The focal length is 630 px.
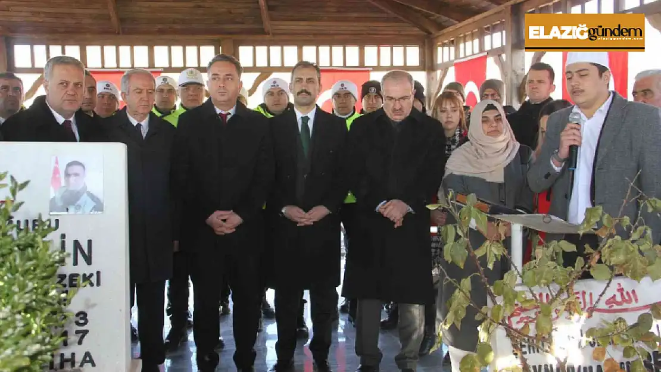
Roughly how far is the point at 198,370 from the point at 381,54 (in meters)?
8.79

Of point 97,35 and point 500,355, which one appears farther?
point 97,35

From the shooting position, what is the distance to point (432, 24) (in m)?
11.4

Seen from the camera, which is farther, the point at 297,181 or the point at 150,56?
the point at 150,56

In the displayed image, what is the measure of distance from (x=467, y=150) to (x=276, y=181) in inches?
44.0

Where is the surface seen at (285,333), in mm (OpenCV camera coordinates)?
(-262, 860, 3648)

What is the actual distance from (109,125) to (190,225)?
0.71 meters

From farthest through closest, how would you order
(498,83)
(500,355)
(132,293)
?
(498,83) → (132,293) → (500,355)

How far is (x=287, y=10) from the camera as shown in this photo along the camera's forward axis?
11.1m

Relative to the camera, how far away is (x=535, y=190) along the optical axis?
10.1ft

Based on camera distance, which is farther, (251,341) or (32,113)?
(251,341)

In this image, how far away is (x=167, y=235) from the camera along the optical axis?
3.23 metres

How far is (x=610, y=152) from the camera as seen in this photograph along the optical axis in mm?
2781

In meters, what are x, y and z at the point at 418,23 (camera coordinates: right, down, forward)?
(1.61, -2.98, 11.48)

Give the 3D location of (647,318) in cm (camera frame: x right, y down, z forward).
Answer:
(87, 37, 173)

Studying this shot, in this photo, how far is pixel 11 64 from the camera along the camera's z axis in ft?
35.8

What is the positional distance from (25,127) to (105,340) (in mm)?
1430

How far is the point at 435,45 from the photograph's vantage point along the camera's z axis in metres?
11.6

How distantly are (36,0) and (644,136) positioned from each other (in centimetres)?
1046

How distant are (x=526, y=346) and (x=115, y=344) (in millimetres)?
1303

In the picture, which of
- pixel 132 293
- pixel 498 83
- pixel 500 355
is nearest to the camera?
pixel 500 355

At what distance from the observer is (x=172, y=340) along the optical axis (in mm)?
4219

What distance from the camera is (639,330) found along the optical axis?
1.73m
